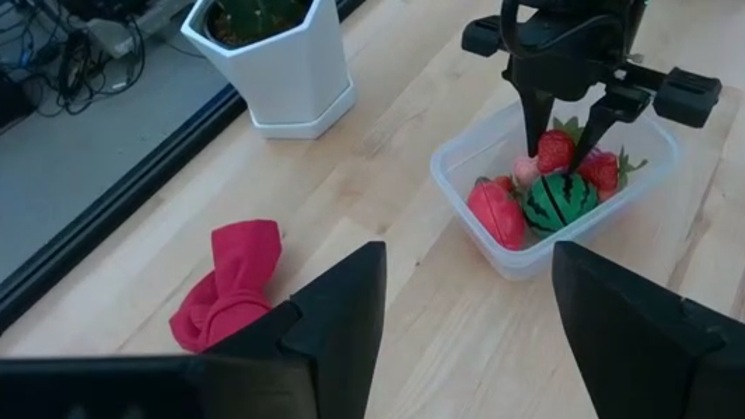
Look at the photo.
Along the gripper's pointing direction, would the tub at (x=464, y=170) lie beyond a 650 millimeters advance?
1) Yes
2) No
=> 2)
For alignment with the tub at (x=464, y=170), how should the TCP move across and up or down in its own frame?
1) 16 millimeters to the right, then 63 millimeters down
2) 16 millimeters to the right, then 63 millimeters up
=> 1)
